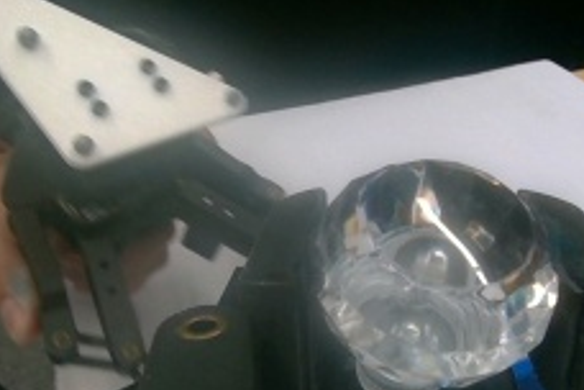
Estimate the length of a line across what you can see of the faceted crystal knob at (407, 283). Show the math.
Real span: about 3.4 cm
Edges: (329, 315), (538, 230)
Apparent span = sqrt((538 - 329)^2 + (315 - 230)^2) = 226 px
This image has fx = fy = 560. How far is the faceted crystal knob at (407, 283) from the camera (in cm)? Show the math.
Distance = focal length * real span / apparent span = 560 * 3.4 / 226 = 8.4 cm
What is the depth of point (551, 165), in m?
0.443
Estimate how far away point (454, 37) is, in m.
1.291
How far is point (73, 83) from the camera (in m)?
0.163
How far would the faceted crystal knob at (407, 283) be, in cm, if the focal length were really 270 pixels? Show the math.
Distance = focal length * real span / apparent span = 270 * 3.4 / 226 = 4.1 cm
